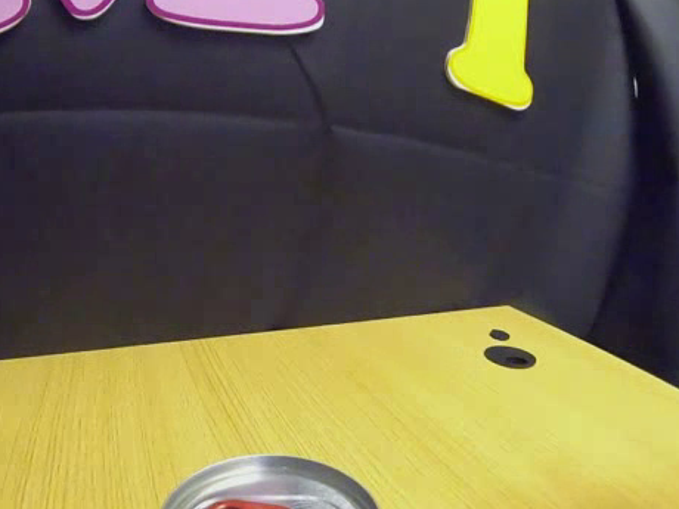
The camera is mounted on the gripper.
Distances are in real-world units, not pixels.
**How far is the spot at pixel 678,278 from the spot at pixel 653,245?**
The Euclidean distance from the spot at pixel 678,278 to the spot at pixel 653,245 measures 7.3 cm.

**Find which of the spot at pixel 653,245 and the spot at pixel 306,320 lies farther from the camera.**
Looking at the spot at pixel 653,245 and the spot at pixel 306,320, the one further back is the spot at pixel 653,245.

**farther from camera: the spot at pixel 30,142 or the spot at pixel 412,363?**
When the spot at pixel 30,142 and the spot at pixel 412,363 are compared by camera distance, the farther is the spot at pixel 412,363.

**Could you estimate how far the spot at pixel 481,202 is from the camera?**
From the lens, the spot at pixel 481,202 is about 54.8 cm away.

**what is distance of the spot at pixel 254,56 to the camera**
The camera sees the spot at pixel 254,56 at a depth of 36.9 cm.

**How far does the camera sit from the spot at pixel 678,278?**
The camera sees the spot at pixel 678,278 at a depth of 60.3 cm.

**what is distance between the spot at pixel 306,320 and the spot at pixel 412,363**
distance from the spot at pixel 306,320 to the spot at pixel 412,363 is roughly 12.7 cm

